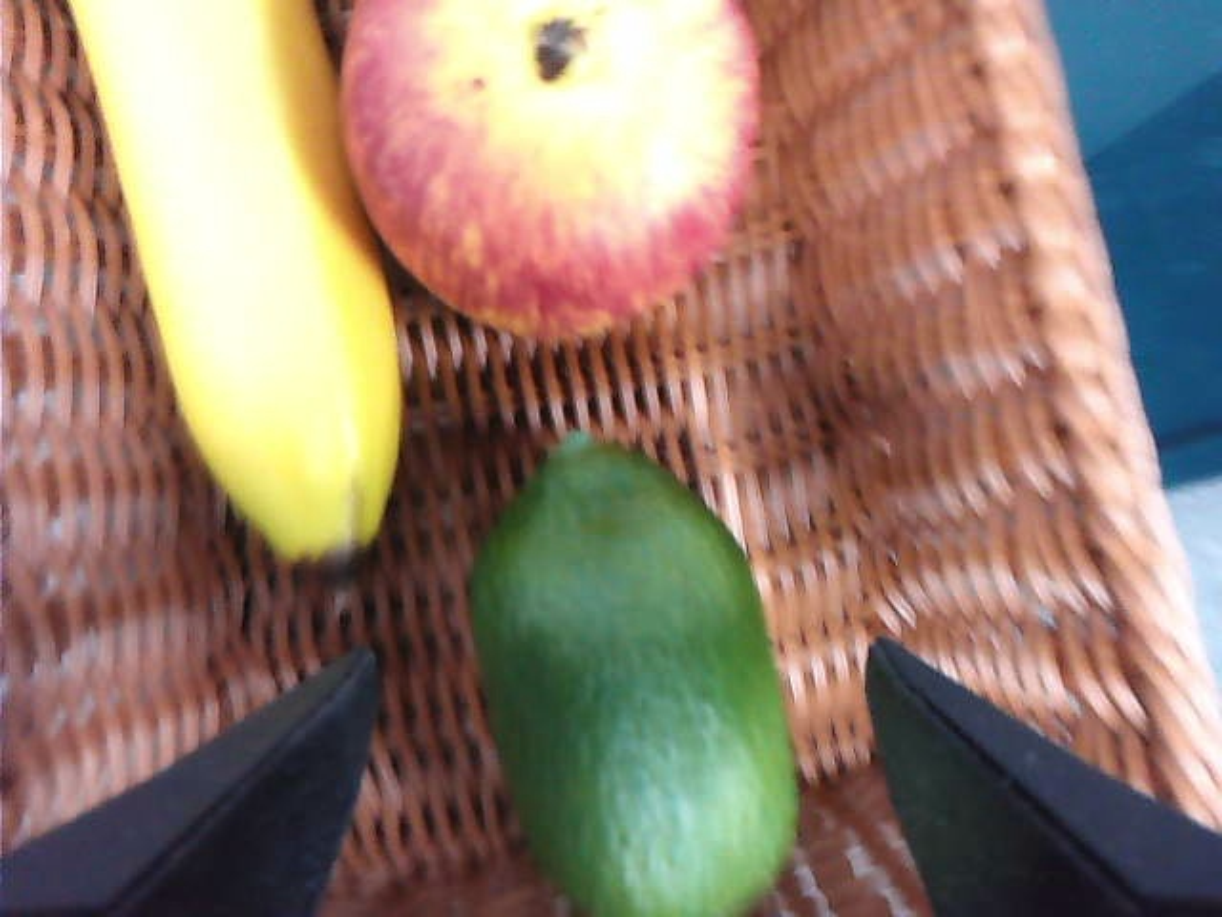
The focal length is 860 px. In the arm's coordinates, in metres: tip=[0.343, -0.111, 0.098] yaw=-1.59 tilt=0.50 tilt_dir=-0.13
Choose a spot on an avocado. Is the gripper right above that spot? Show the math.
Avocado: at (634, 690)
Where the gripper would land: (628, 661)
Offset right in the picture: about 0.001 m
Offset up in the picture: about -0.004 m
Picture right, in the arm's axes = (cos(yaw), sin(yaw)) = (cos(-1.59), sin(-1.59)) = (-0.019, -1.000)
Picture up, in the arm's axes = (-sin(yaw), cos(yaw)) = (1.000, -0.019)
Move = offset right * picture right + offset up * picture up = 0.001 * (-0.019, -1.000) + (-0.004) * (1.000, -0.019) = (-0.004, -0.001) m
Target = tip + move = (0.343, -0.111) + (-0.004, -0.001) = (0.339, -0.112) m
Length of the move = sqrt((-0.004)^2 + (-0.001)^2) = 0.004 m
Lined up (within 0.02 m)? 0.004 < 0.02, so yes
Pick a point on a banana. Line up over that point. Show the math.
Banana: at (251, 268)
Where the gripper would land: (628, 661)
Offset right in the picture: about -0.062 m
Offset up in the picture: about 0.065 m
Picture right, in the arm's axes = (cos(yaw), sin(yaw)) = (cos(-1.59), sin(-1.59)) = (-0.019, -1.000)
Picture up, in the arm's axes = (-sin(yaw), cos(yaw)) = (1.000, -0.019)
Move = offset right * picture right + offset up * picture up = -0.062 * (-0.019, -1.000) + 0.065 * (1.000, -0.019) = (0.066, 0.061) m
Target = tip + move = (0.343, -0.111) + (0.066, 0.061) = (0.409, -0.050) m
Length of the move = sqrt(0.066^2 + 0.061^2) = 0.090 m
Lined up before the move (within 0.02 m)? 0.090 >= 0.02, so no
